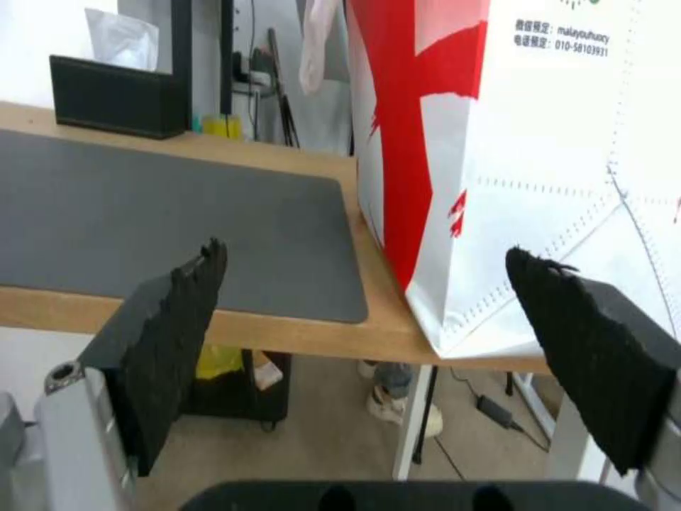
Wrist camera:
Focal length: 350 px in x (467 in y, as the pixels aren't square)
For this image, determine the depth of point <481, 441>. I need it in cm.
Roughly 148.7 cm from the viewpoint.
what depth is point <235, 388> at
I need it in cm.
Close to 132.8 cm.
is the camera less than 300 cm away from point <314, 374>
yes
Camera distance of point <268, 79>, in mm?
2270 mm, roughly.
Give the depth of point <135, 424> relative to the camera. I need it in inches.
It's about 2.9 in away.
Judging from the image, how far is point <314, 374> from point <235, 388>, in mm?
377 mm
